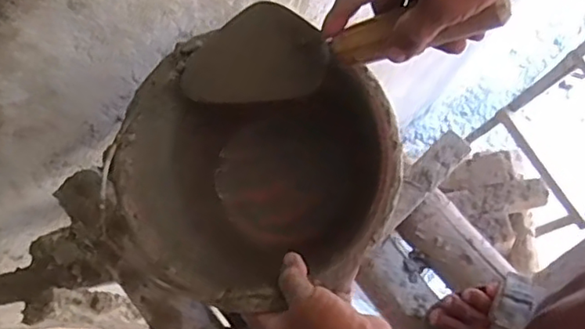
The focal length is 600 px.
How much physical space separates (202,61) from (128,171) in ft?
0.403

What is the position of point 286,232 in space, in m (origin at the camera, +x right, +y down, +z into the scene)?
(-0.007, 0.076, 0.671)

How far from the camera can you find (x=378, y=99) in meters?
0.511

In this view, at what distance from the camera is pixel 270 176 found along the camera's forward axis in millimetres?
692

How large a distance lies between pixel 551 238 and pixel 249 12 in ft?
7.191

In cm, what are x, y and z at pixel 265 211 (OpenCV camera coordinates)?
(-3.1, 5.3, 68.0)

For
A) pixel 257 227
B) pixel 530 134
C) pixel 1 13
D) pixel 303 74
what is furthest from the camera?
pixel 530 134

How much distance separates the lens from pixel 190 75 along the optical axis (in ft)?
1.761

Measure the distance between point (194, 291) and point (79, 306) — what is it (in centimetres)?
29.6

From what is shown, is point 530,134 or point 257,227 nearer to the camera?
point 257,227

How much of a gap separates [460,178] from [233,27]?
368 mm

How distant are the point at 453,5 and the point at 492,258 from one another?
0.375 metres

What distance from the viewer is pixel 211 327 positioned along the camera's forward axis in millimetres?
669

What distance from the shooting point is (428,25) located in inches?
14.83

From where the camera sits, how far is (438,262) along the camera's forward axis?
0.668 meters

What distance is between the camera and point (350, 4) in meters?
0.417

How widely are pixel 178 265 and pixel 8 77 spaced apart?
8.79 inches

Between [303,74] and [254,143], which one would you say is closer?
[303,74]

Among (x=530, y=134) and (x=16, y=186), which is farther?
(x=530, y=134)

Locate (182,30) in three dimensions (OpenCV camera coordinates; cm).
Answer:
(-12.1, -14.7, 65.6)

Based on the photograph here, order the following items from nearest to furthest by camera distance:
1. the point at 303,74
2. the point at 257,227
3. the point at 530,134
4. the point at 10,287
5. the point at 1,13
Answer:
the point at 1,13 < the point at 303,74 < the point at 257,227 < the point at 10,287 < the point at 530,134

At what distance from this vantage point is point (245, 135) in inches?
27.05

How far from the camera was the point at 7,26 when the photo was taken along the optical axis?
0.467m
